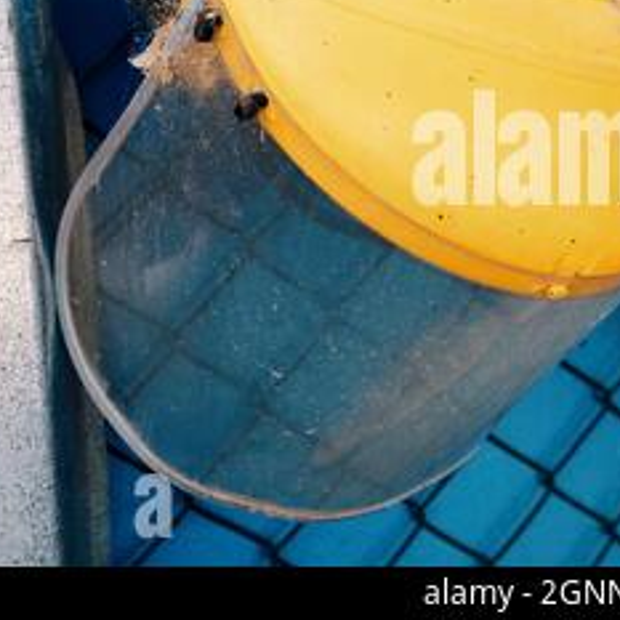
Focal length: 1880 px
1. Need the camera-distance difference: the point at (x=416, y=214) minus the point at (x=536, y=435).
-362 mm, approximately.
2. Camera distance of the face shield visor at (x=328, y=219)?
About 838 mm from the camera.
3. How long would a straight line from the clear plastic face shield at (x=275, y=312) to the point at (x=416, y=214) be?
Roughly 92 mm in a straight line.
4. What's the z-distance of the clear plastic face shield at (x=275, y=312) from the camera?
That's 857 mm.
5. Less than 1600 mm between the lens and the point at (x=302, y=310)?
Yep.
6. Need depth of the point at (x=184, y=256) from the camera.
Around 845 mm.
